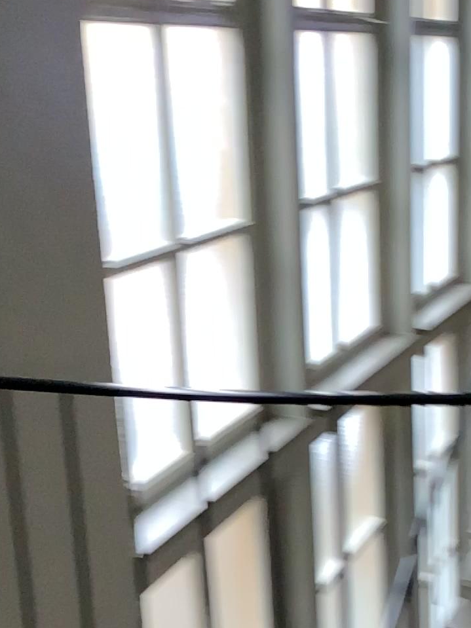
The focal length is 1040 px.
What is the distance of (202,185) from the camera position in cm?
420

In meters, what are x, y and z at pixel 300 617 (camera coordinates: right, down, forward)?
(0.31, 1.43, 4.88)

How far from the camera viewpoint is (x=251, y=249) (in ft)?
15.0

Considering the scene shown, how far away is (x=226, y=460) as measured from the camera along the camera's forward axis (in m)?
4.11

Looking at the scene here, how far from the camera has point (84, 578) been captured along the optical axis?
302 centimetres

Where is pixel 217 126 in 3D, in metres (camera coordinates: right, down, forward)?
(-0.08, -0.77, 4.31)

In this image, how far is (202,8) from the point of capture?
13.6 feet

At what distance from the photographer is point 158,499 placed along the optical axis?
3.81m

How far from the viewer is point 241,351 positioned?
4573mm

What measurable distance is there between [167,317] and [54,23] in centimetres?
142

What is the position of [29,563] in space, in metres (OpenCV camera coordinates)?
(-0.56, 0.68, 2.79)

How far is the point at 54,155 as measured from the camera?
9.39 ft

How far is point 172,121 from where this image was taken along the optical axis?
390 cm
